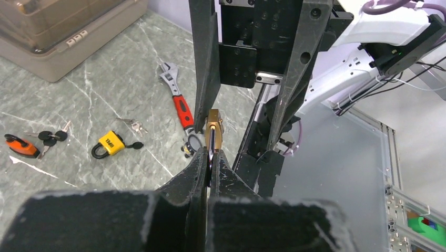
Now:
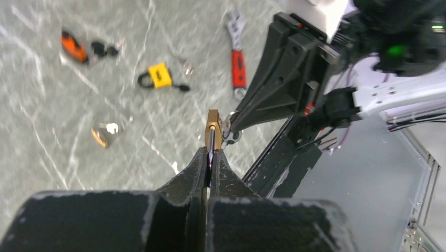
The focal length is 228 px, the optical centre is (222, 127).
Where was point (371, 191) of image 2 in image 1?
[341, 174]
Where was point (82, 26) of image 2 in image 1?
[26, 123]
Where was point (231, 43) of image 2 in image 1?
[170, 91]
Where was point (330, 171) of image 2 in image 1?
[297, 171]
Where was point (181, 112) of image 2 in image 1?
[141, 167]
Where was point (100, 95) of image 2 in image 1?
[59, 179]
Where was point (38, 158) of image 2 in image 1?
out of view
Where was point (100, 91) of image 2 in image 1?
[58, 176]
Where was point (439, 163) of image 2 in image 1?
[392, 127]
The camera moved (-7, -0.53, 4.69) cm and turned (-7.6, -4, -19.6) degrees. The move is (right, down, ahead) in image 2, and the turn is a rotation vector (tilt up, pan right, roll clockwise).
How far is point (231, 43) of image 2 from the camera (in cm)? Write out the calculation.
Match in image 1: (170, 91)
Lens distortion: small
Without the rotation = (170, 91) rotated by (7.6, 4, 19.6) degrees = (205, 47)
Shift in x = 205 - 231 = -26 px
Pixels from centre = 205 - 222 = -17 px
Depth = (focal length * move right - pixels from centre * move ahead) / shift = (228 * (-7) - (-17) * 4.69) / (-26) = (-1596 - (-79.73)) / (-26) = -1516.27 / (-26) = 58.3 cm
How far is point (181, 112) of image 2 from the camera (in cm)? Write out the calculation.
Match in image 1: (141, 167)
Lens distortion: small
Without the rotation = (141, 167) rotated by (7.6, 4, 19.6) degrees = (155, 111)
Shift in x = 155 - 181 = -26 px
Pixels from centre = 155 - 222 = -67 px
Depth = (focal length * move right - pixels from centre * move ahead) / shift = (228 * (-7) - (-67) * 4.69) / (-26) = (-1596 - (-314.23)) / (-26) = -1281.77 / (-26) = 49.3 cm
